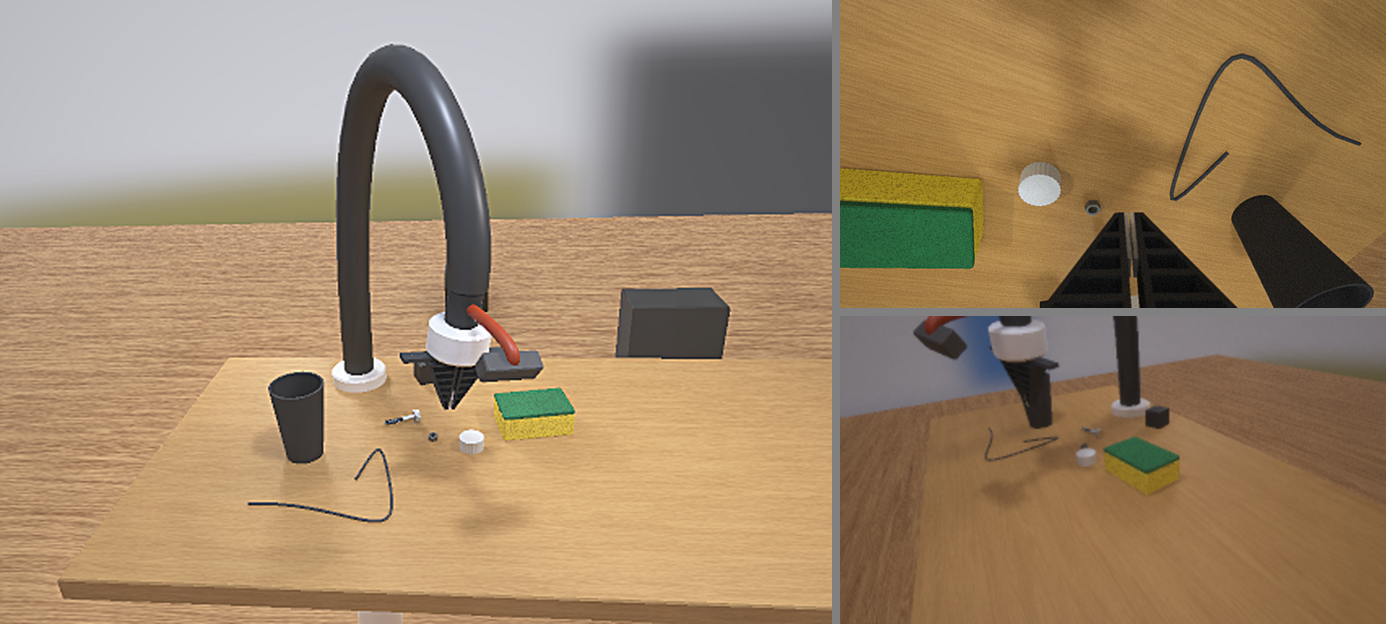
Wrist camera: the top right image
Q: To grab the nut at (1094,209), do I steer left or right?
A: left
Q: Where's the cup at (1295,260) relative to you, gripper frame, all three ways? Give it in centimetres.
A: right by 14.1 centimeters, down by 9.6 centimeters and forward by 5.5 centimeters
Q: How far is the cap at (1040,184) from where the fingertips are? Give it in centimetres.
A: around 11.5 centimeters
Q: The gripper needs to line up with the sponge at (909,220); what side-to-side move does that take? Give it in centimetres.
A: left by 14.9 centimeters
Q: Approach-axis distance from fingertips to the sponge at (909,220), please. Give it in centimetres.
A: around 5.0 centimeters
